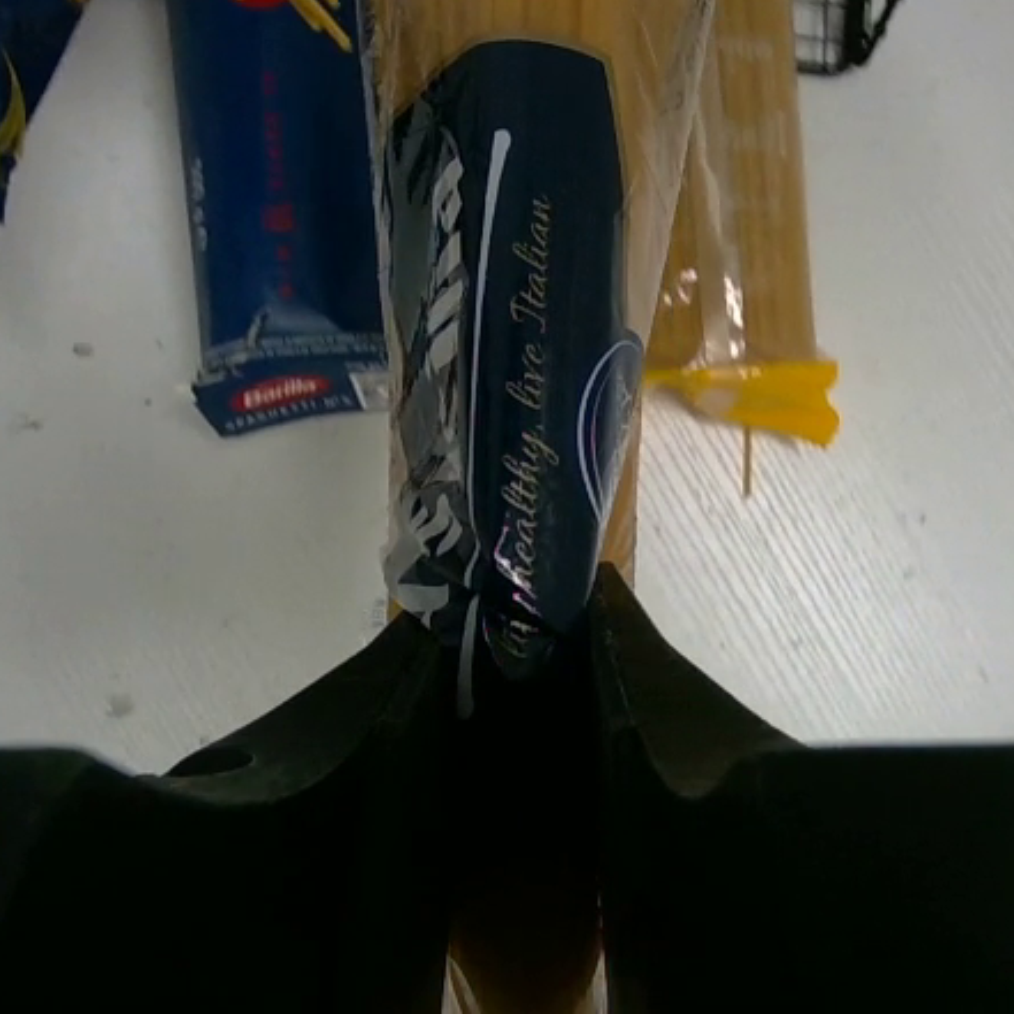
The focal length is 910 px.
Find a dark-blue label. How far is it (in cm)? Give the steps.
Location: (504, 187)
Endpoints: (509, 42), (517, 674)
Apparent size = √((517 − 509)² + (674 − 42)²) = 632 px
Actual size ≈ 7.5 cm
Distance from the camera = focal length × actual size / apparent size = 910 × 7.5 / 632 = 10.8 cm
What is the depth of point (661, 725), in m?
0.081
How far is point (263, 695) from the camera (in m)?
0.277
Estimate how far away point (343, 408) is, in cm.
25.2
